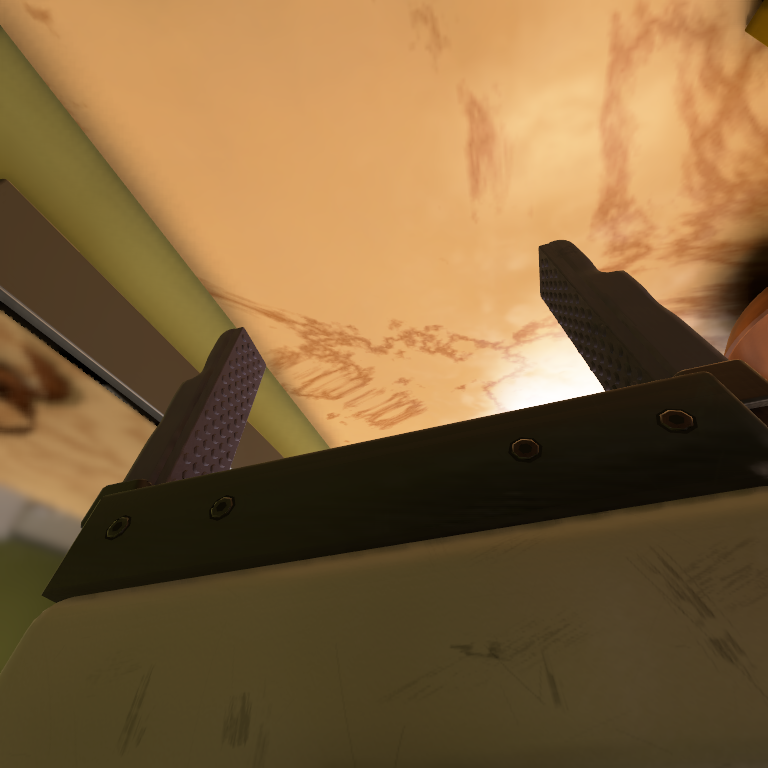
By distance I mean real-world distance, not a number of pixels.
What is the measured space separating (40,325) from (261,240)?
161 mm

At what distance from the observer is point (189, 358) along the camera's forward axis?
0.352 m

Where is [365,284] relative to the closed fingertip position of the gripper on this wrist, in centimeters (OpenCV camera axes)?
(-1.8, -5.9, 19.3)

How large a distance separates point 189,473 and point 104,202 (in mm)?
280

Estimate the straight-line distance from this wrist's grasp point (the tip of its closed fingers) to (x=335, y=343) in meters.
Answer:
0.267

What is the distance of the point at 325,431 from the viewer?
0.569 metres

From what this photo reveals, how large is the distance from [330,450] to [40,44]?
0.332 metres

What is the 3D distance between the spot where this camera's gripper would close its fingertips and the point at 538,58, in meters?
0.172

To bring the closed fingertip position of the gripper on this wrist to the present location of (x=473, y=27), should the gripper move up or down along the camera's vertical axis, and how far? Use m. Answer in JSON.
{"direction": "up", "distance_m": 0.153}

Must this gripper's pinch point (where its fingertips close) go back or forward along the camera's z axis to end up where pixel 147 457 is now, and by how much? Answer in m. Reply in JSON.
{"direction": "back", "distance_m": 0.045}

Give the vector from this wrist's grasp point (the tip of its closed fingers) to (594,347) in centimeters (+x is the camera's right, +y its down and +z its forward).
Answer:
(5.4, 1.8, -4.5)

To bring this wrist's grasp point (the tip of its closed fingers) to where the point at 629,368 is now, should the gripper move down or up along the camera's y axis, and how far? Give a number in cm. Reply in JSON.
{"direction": "down", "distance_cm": 2.4}

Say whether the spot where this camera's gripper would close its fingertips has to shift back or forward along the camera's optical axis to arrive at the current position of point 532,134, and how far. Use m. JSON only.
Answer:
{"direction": "forward", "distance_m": 0.084}

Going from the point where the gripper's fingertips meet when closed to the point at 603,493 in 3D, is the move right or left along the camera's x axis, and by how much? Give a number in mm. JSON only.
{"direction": "right", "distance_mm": 26}

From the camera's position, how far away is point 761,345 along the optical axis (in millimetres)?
320

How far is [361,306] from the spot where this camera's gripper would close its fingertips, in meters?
0.220

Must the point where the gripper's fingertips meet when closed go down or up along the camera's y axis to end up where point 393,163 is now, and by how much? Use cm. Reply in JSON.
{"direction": "up", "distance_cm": 11.7}

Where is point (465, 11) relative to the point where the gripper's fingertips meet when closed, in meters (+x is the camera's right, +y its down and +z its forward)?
(0.039, -0.157, 0.046)

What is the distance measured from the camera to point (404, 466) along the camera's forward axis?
63mm

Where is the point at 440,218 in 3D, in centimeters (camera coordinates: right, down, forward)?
(4.1, -11.9, 28.5)
